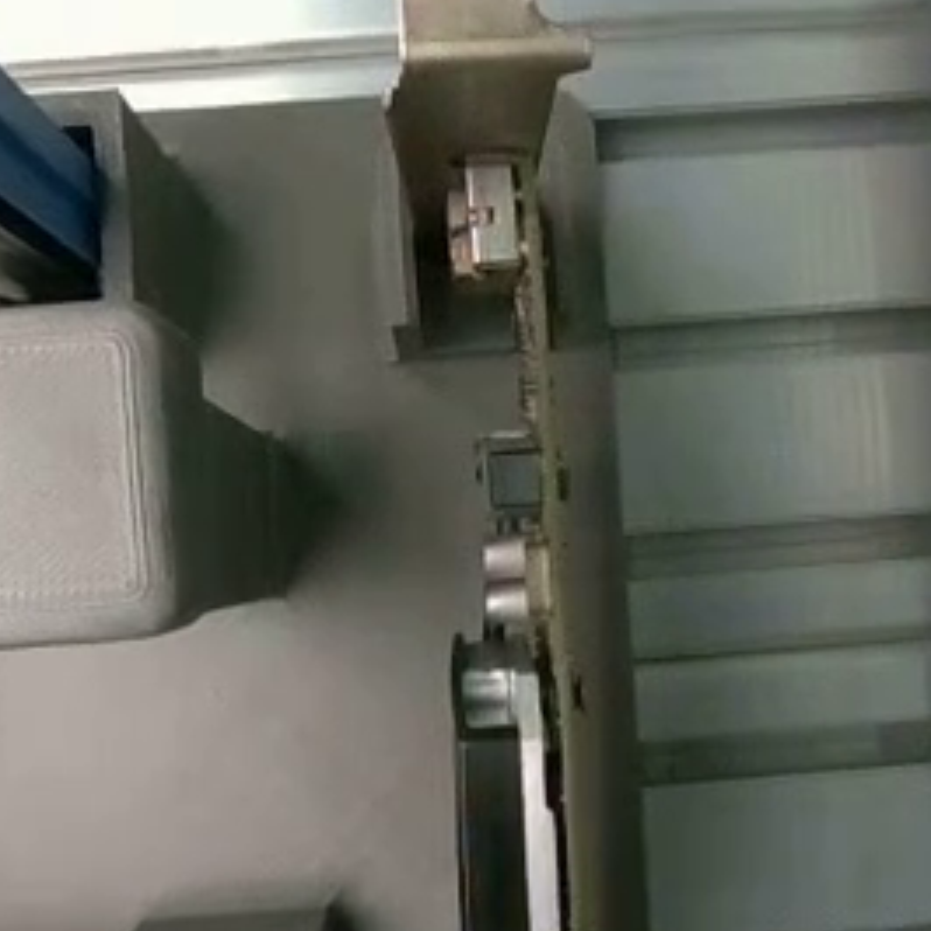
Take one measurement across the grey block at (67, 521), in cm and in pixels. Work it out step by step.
Real size ≈ 2.8 cm
Endpoints: (52, 309), (77, 641)
Apparent size = √((77 - 52)² + (641 - 309)²) = 333 px
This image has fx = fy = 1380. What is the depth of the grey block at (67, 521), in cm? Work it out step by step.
Distance = focal length × real size / apparent size = 1380 × 2.8 / 333 = 11.6 cm
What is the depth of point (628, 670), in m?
0.261
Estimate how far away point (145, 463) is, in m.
0.116
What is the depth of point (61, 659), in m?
0.255
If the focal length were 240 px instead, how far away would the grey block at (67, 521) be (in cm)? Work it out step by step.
Distance = focal length × real size / apparent size = 240 × 2.8 / 333 = 2.0 cm
